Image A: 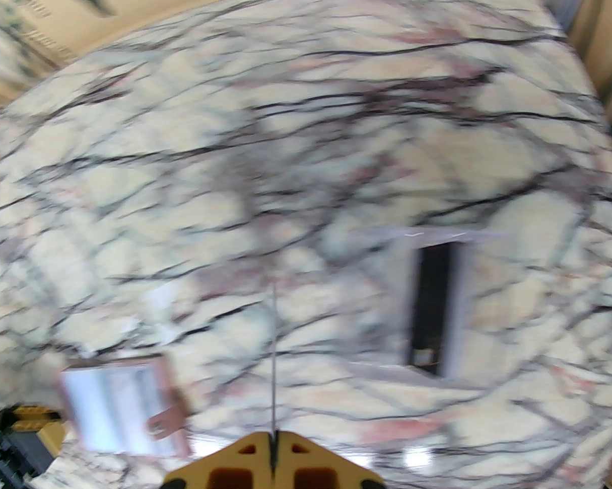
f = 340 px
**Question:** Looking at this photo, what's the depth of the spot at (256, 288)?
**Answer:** 29 centimeters.

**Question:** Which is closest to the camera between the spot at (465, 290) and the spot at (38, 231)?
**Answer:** The spot at (465, 290).

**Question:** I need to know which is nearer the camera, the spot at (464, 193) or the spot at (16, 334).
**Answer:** The spot at (464, 193).

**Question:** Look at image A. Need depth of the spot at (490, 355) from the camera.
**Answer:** 25 centimeters.

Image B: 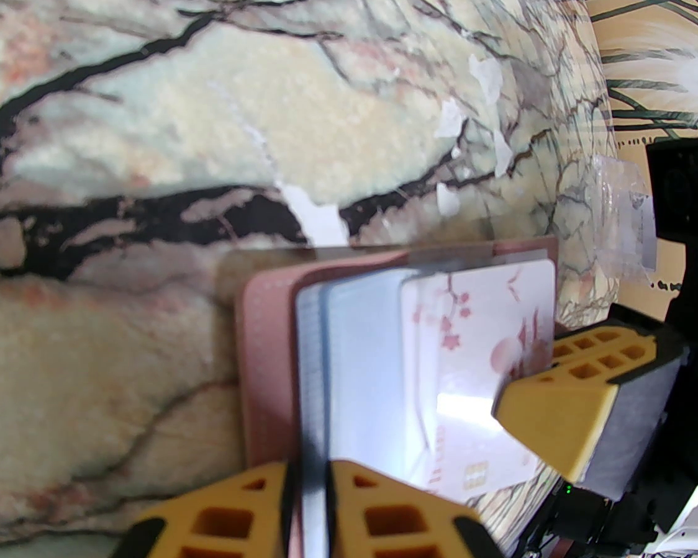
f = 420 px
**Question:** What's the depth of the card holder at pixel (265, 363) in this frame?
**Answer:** 8 centimeters.

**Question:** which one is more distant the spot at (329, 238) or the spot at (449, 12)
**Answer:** The spot at (449, 12).

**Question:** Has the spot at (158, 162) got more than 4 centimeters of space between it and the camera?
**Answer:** Yes.

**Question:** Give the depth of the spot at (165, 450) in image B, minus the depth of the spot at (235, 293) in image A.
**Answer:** -22 centimeters.

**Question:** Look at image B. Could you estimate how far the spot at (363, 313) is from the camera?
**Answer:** 10 centimeters.

